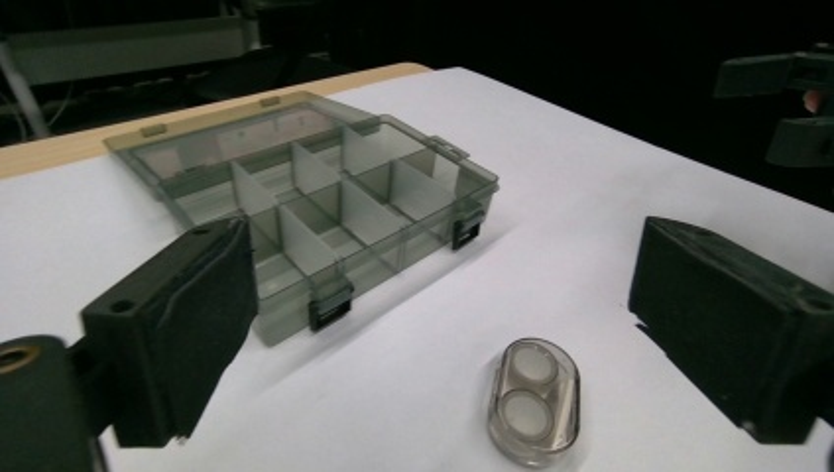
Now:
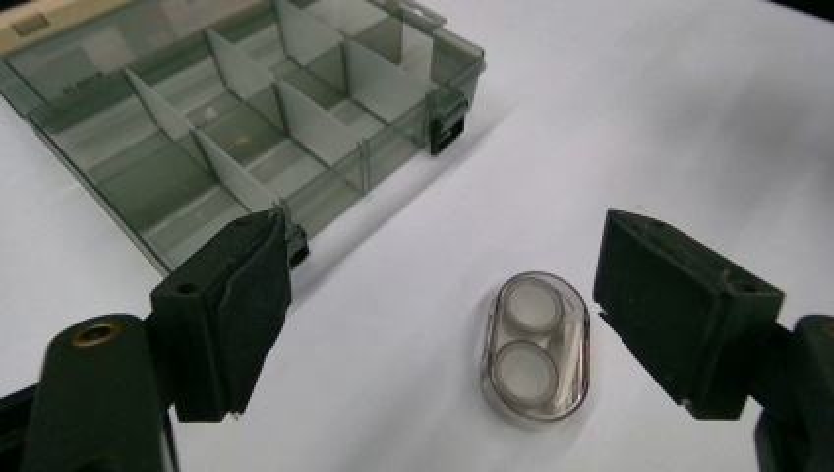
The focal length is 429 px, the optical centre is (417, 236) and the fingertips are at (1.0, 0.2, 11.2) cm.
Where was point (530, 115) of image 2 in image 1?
[532, 229]
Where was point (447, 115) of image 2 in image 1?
[468, 218]
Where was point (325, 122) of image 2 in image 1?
[376, 212]
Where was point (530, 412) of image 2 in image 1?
[530, 444]
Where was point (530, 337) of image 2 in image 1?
[531, 387]
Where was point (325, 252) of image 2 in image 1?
[363, 311]
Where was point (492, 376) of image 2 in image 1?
[499, 414]
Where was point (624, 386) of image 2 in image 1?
[611, 444]
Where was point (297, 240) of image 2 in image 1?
[347, 293]
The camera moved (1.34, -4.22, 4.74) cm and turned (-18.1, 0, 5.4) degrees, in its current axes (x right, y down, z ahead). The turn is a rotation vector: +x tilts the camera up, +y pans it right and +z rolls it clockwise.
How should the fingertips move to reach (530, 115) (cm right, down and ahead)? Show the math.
Same point in image 1: (532, 229)
Lens distortion: small
Without the rotation = (532, 229) rotated by (18.1, 0, -5.4) degrees = (531, 76)
Disparity in y = 76 − 115 = -39 px
Pixels from centre = 76 − 236 = -160 px
Depth = (focal length × move down − pixels from centre × move ahead) / disparity = (429 × (-4.22) − (-160) × 4.74) / (-39) = (-1810.38 − (-758.4)) / (-39) = -1051.98 / (-39) = 27.0 cm
Right of the camera = (x − centre x) × depth / focal length = (530 − 417) × 27.0 / 429 = 7.1 cm
Down from the camera = (y − centre y) × depth / focal length = (115 − 236) × 27.0 / 429 = -7.6 cm
Offset = (right, down, depth) − fingertips = (7.1, -7.6, 27.0) − (1.0, 0.2, 11.2) = (6.1, -7.8, 15.8) cm
Is that point where the fingertips would close? no
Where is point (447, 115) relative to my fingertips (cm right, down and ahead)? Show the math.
Same point in image 1: (468, 218)
Lens distortion: small
Without the rotation = (468, 218) rotated by (18.1, 0, -5.4) degrees = (463, 71)
Disparity in y = 71 − 115 = -44 px
Pixels from centre = 71 − 236 = -165 px
Depth = (focal length × move down − pixels from centre × move ahead) / disparity = (429 × (-4.22) − (-165) × 4.74) / (-44) = (-1810.38 − (-782.1)) / (-44) = -1028.28 / (-44) = 23.4 cm
Right of the camera = (x − centre x) × depth / focal length = (447 − 417) × 23.4 / 429 = 1.6 cm
Down from the camera = (y − centre y) × depth / focal length = (115 − 236) × 23.4 / 429 = -6.6 cm
Offset = (right, down, depth) − fingertips = (1.6, -6.6, 23.4) − (1.0, 0.2, 11.2) = (0.6, -6.8, 12.2) cm
Is that point where the fingertips would close? no
